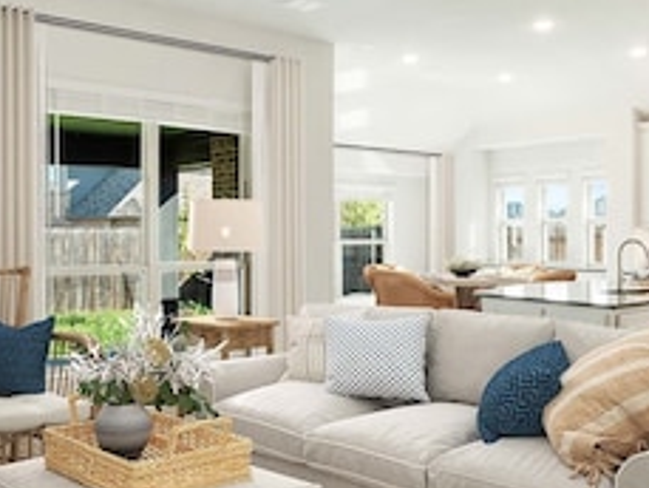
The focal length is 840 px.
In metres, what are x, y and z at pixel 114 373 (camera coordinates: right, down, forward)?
(-0.65, 0.40, 2.59)

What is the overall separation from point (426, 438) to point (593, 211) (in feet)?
21.9

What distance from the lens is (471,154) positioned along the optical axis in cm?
1005

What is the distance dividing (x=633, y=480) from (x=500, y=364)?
111 cm

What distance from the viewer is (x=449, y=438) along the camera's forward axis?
9.93 feet

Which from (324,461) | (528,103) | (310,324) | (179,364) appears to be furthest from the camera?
(528,103)

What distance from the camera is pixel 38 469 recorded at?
8.74 ft

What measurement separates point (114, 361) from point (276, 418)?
1.03 meters

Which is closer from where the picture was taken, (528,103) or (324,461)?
(324,461)

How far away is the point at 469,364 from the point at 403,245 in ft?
21.2

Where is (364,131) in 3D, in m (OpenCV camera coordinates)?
(0.43, -1.21, 9.04)

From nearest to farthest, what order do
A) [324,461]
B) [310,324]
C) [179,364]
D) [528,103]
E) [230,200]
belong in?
[179,364], [324,461], [310,324], [230,200], [528,103]

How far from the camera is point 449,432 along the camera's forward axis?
3075mm

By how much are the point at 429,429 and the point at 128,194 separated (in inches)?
127

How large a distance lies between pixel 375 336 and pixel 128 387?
1393mm

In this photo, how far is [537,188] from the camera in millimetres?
9616

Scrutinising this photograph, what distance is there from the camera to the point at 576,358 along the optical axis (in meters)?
3.17

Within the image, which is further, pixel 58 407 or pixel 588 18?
pixel 588 18

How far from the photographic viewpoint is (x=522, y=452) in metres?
2.79

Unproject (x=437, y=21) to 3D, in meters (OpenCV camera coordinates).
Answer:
(0.81, -1.60, 6.02)

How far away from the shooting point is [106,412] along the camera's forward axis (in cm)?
253

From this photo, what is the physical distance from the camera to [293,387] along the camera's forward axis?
3.86m

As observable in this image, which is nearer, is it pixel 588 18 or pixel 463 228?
pixel 588 18
